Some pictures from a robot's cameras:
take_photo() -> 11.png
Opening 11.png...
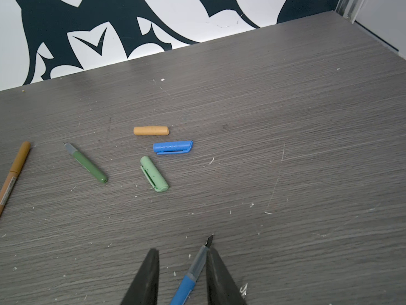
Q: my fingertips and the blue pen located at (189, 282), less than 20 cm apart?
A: yes
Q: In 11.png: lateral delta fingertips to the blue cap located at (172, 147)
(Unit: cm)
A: left 1.3
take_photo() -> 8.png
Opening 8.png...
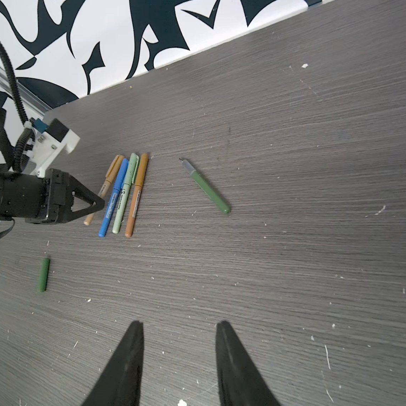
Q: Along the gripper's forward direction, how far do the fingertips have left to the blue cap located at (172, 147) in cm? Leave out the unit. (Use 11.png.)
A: 18.0
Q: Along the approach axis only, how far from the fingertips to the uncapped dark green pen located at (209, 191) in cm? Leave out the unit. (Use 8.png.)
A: 23.0
